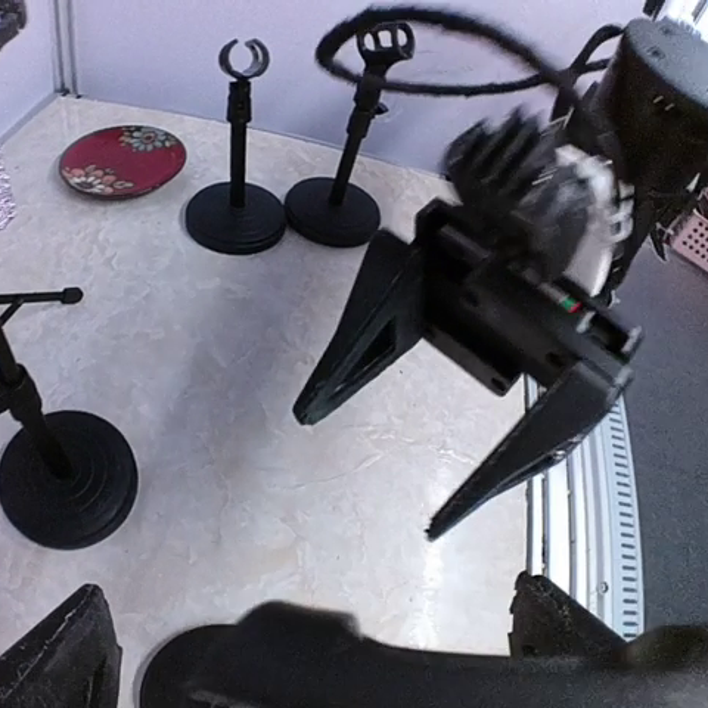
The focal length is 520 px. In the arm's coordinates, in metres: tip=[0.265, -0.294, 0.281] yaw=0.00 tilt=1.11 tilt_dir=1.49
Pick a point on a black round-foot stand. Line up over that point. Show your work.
Black round-foot stand: pixel (71, 512)
Spot straight below the gripper: (251, 669)
Offset right in the picture ≈ -0.135 m
Offset up in the picture ≈ 0.100 m
Picture right, in the arm's axes = (cos(yaw), sin(yaw)) = (cos(0.00), sin(0.00)) = (1.000, 0.000)
Picture up, in the arm's axes = (-sin(yaw), cos(yaw)) = (0.000, 1.000)
Move = offset right × picture right + offset up × picture up = -0.135 × (1.000, 0.000) + 0.100 × (0.000, 1.000) = (-0.135, 0.100) m
Goal = tip + move = (0.265, -0.294) + (-0.135, 0.100) = (0.130, -0.194) m
Length of the move = √((-0.135)² + 0.100²) = 0.168 m
Already lined up (within 0.02 m)? 0.168 ≥ 0.02, so no
